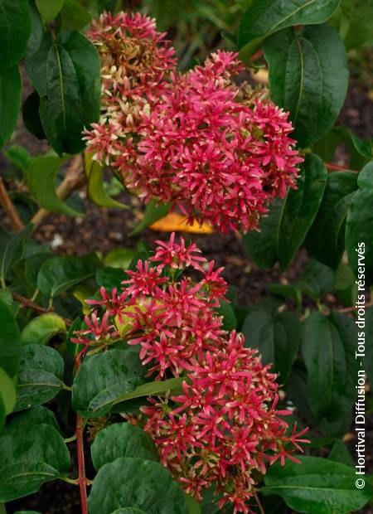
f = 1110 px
The green leaf at (66, 88) and pixel (95, 180) sit about 10.5 cm from each other.
Measured point to point, the pink flower cluster at (209, 366) and the thin twig at (65, 185) are 38.1 cm apart.
The distance between the lens and the green leaf at (66, 88) is 73.0 cm.
Taking the pink flower cluster at (209, 366) as the reference, pixel (95, 180) is farther away by 18.8 cm.
